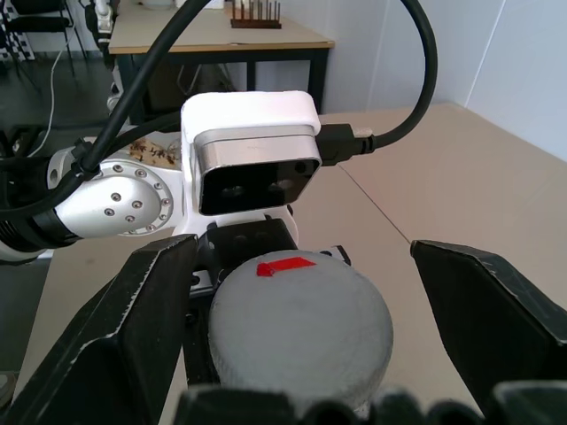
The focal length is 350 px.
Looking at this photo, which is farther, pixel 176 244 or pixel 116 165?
pixel 116 165

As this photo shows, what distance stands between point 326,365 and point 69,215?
0.621 ft

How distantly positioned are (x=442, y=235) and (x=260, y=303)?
410 millimetres

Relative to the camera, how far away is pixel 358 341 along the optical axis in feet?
0.276

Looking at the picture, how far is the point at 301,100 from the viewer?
0.123 meters

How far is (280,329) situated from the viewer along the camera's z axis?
86mm

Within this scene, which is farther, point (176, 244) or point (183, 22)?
point (183, 22)

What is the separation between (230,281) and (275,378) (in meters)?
0.033

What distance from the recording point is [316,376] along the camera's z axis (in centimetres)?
7.6

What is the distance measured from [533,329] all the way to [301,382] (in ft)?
0.148

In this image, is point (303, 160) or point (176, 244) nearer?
point (176, 244)

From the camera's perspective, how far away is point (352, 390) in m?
0.076

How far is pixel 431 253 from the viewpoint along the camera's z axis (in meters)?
0.091

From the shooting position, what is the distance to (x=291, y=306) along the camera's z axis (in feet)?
0.299

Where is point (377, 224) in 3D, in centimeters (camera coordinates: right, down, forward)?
(12.6, 1.3, 45.5)

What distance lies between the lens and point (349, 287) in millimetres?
98

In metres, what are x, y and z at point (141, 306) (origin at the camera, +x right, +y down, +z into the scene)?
(-0.026, 0.017, 0.064)

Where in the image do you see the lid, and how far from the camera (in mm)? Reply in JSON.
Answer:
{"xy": [302, 328], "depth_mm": 86}
